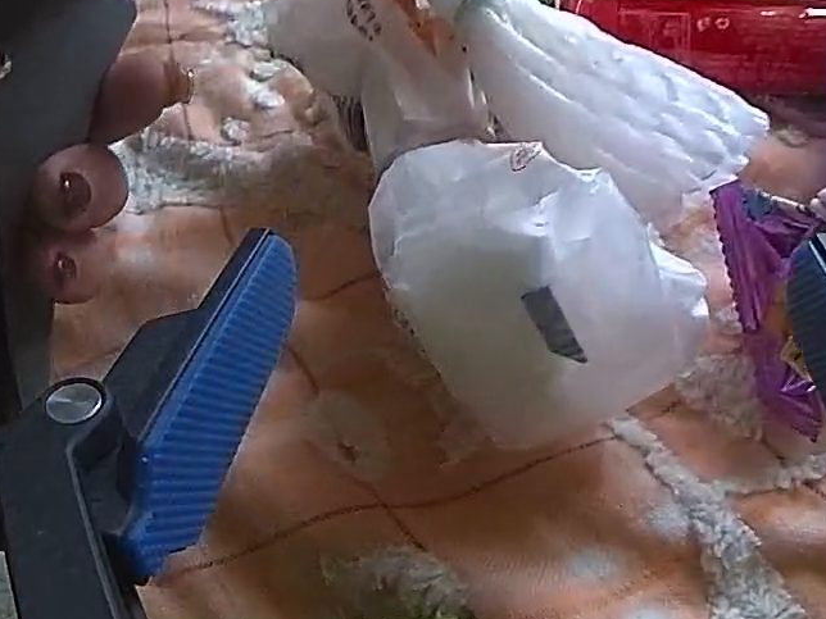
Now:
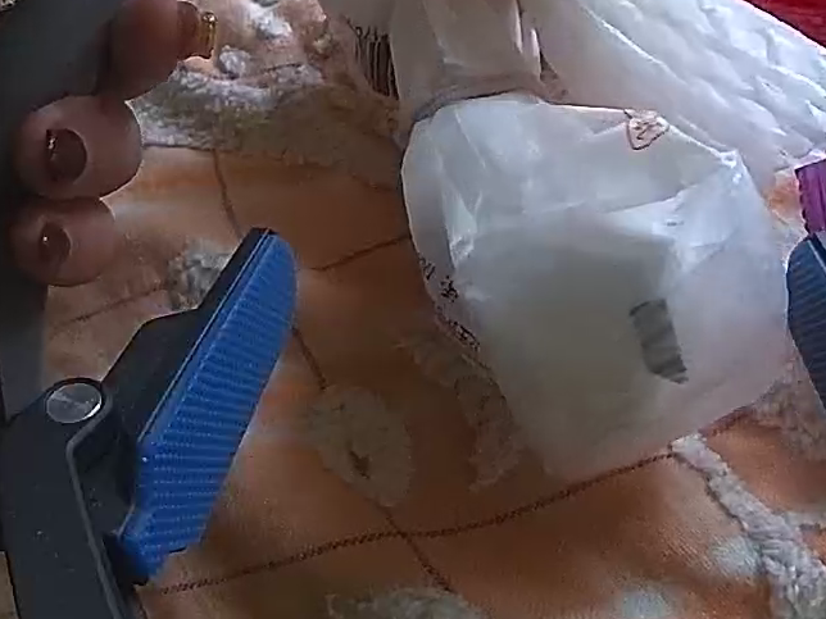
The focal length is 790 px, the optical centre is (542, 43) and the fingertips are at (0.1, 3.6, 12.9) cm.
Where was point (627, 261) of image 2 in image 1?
[511, 254]
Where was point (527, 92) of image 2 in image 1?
[472, 137]
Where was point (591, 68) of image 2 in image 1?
[524, 115]
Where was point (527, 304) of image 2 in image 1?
[443, 297]
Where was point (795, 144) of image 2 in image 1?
[699, 167]
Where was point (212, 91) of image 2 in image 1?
[217, 157]
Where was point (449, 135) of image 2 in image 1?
[398, 172]
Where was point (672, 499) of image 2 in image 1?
[615, 472]
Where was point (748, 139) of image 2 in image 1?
[659, 166]
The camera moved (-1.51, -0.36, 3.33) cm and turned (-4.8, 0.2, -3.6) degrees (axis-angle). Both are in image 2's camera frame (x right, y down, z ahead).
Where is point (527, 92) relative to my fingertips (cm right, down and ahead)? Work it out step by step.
Same point in image 1: (472, 137)
Lens distortion: small
Corrected for the turn = (472, 137) rotated by (4.8, -0.2, 3.6) degrees = (466, 66)
Disparity in x = 466 − 527 = -61 px
Pixels from centre = 466 − 542 = -76 px
Depth = (focal length × move right − pixels from centre × move ahead) / disparity = (790 × (-1.51) − (-76) × 3.33) / (-61) = (-1192.9 − (-253.08)) / (-61) = -939.82 / (-61) = 15.4 cm
Right of the camera = (x − centre x) × depth / focal length = (527 − 542) × 15.4 / 790 = -0.3 cm
Down from the camera = (y − centre y) × depth / focal length = (92 − 43) × 15.4 / 790 = 1.0 cm
From the fingertips = (right, down, depth) − fingertips = (-0.3, 1.0, 15.4) − (0.1, 3.6, 12.9) = (-0.4, -2.6, 2.5) cm
If I closed now, would that point be between the fingertips? no
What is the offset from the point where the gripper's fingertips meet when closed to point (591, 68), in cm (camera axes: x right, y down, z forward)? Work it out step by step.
Same point in image 1: (524, 115)
Lens distortion: small
Corrected for the turn = (524, 115) rotated by (4.8, -0.2, 3.6) degrees = (519, 47)
Disparity in x = 519 − 591 = -72 px
Pixels from centre = 519 − 542 = -23 px
Depth = (focal length × move right − pixels from centre × move ahead) / disparity = (790 × (-1.51) − (-23) × 3.33) / (-72) = (-1192.9 − (-76.59)) / (-72) = -1116.31 / (-72) = 15.5 cm
Right of the camera = (x − centre x) × depth / focal length = (591 − 542) × 15.5 / 790 = 1.0 cm
Down from the camera = (y − centre y) × depth / focal length = (68 − 43) × 15.5 / 790 = 0.5 cm
From the fingertips = (right, down, depth) − fingertips = (1.0, 0.5, 15.5) − (0.1, 3.6, 12.9) = (0.9, -3.1, 2.6) cm
If I closed now, would that point be between the fingertips? no
